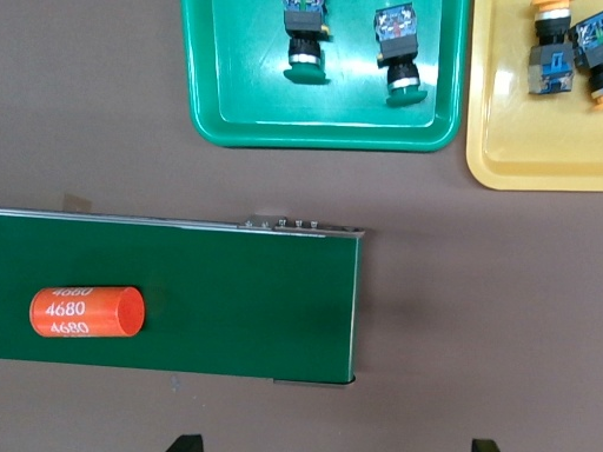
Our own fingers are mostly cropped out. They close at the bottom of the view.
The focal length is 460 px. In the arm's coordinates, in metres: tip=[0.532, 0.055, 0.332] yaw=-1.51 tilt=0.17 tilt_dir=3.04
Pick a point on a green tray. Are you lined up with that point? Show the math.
Green tray: at (246, 105)
Going straight down, the gripper lands at: (366, 252)
Gap right in the image ≈ -0.114 m
Gap up in the image ≈ 0.148 m
Image right, in the arm's axes = (cos(yaw), sin(yaw)) = (cos(-1.51), sin(-1.51)) = (0.061, -0.998)
Image up, in the arm's axes = (-sin(yaw), cos(yaw)) = (0.998, 0.061)
Move = gap right · image right + gap up · image up = -0.114 · (0.061, -0.998) + 0.148 · (0.998, 0.061) = (0.141, 0.123) m
Goal = tip + move = (0.532, 0.055) + (0.141, 0.123) = (0.673, 0.178) m
Length of the move = √(0.141² + 0.123²) = 0.187 m
Lined up (within 0.02 m)? 0.187 ≥ 0.02, so no
